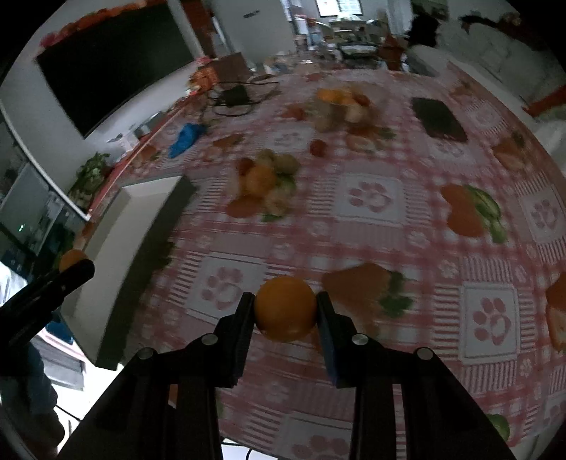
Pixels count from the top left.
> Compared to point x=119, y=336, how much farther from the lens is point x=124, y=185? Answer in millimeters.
167 mm
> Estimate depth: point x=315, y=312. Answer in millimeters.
102 mm
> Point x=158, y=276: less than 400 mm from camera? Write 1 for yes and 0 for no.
1
